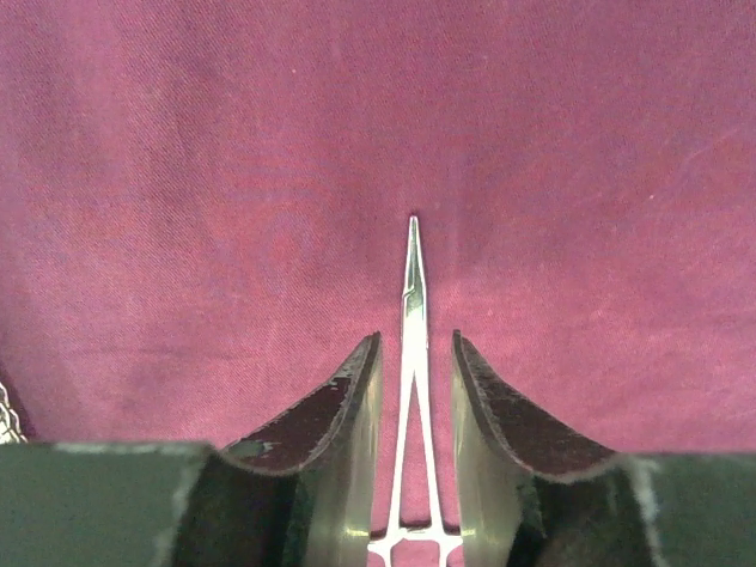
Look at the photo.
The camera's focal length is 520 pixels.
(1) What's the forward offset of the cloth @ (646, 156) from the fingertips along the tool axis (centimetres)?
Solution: 4.1 centimeters forward.
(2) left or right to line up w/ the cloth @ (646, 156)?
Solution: Right, no doubt.
